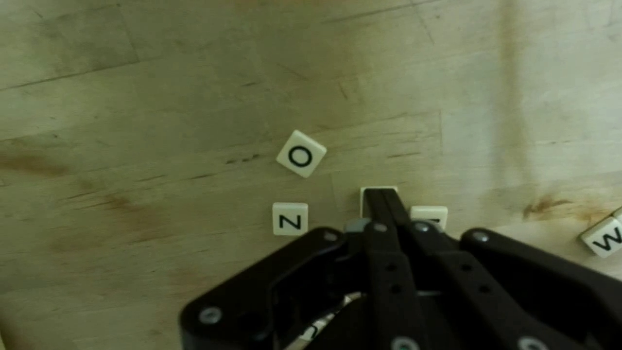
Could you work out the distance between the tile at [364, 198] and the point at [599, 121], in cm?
roughly 11 cm
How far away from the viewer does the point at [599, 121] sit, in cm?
About 16 cm from the camera.
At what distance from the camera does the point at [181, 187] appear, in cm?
I'd estimate 19 cm.
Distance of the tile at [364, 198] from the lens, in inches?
Looks like 6 in.
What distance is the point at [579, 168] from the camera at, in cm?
I'd estimate 18 cm.
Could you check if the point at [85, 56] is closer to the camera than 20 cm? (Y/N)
Y.
